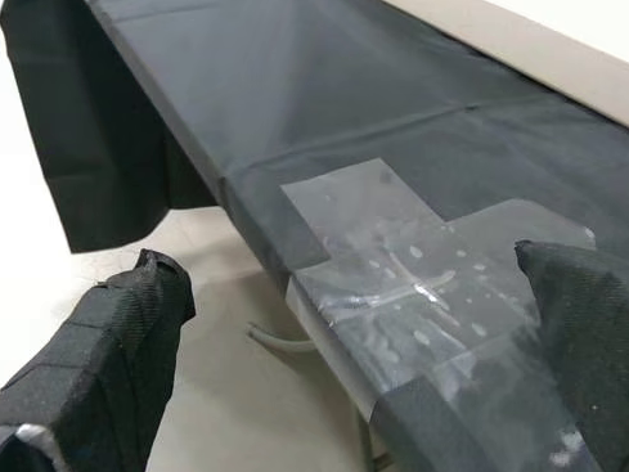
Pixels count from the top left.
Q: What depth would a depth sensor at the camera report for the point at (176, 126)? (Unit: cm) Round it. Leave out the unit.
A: 29
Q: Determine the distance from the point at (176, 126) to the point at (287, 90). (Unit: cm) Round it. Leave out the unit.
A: 7
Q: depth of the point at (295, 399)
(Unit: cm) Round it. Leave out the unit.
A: 92
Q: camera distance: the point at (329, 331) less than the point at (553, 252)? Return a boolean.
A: False
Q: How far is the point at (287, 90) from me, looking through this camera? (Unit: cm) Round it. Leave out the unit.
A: 31
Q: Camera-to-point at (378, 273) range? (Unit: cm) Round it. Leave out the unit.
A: 20
